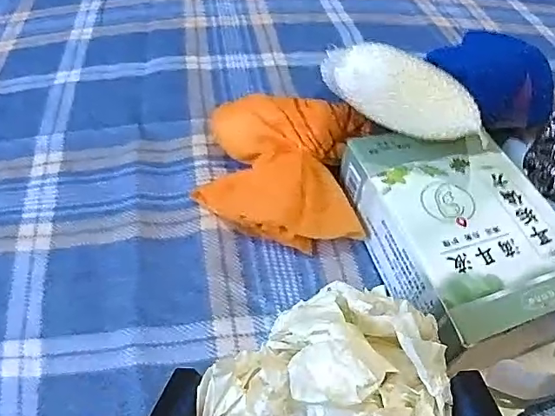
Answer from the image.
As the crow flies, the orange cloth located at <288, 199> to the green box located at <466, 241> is 5.9 cm.
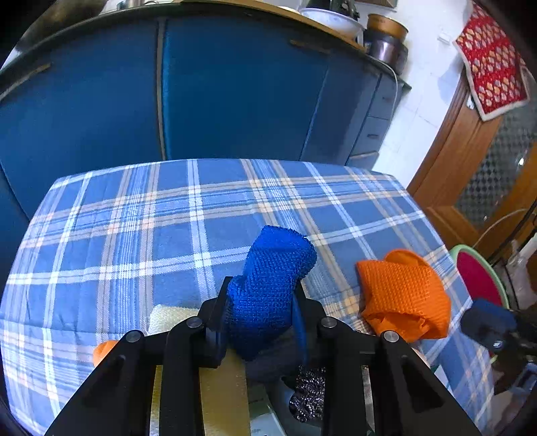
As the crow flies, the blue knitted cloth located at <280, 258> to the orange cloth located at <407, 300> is 9.2 cm.
